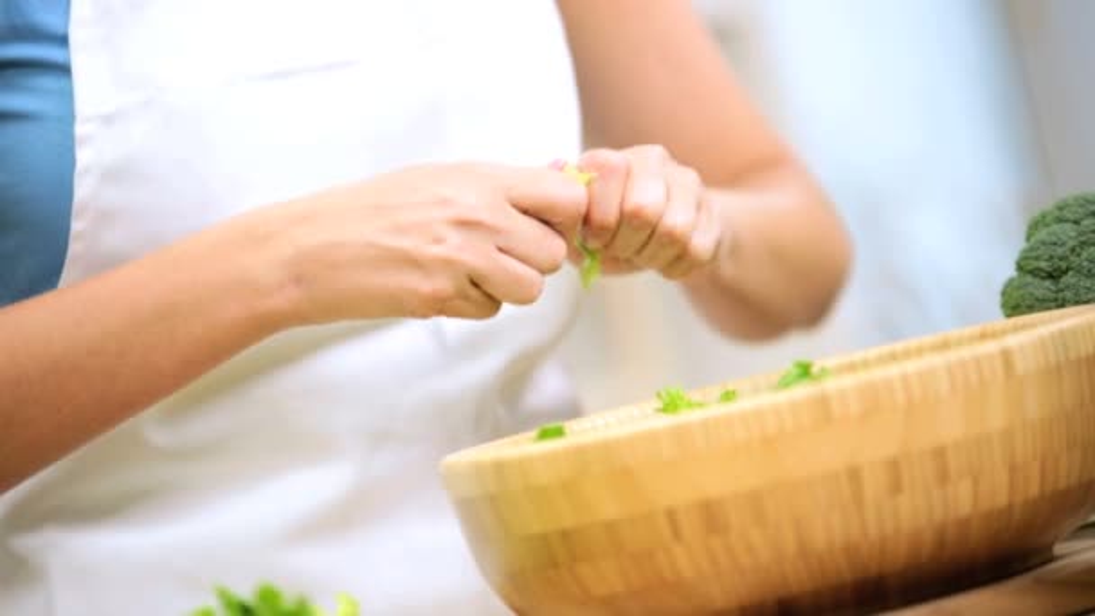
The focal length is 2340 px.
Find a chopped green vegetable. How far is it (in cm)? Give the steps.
Pixel: (586, 251)
Edges: (575, 166), (591, 285)
Apparent size = sqrt((591 - 575)**2 + (285 - 166)**2) = 120 px
Physical size ~ 4.8 cm
Distance = focal length * physical size / apparent size = 2340 * 4.8 / 120 = 93.6 cm
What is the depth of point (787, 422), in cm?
70.2
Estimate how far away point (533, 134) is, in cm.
106.1
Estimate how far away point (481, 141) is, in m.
1.050
